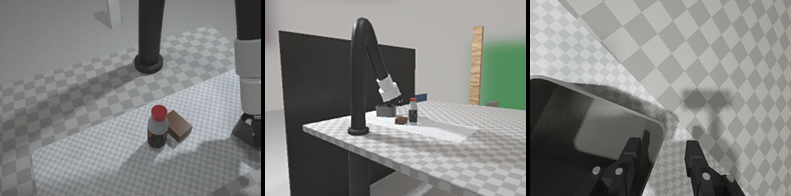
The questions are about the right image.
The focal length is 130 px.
Question: Is the fingertip distance to the bin shorter than 0.04 metres? (yes/no)
Answer: No.

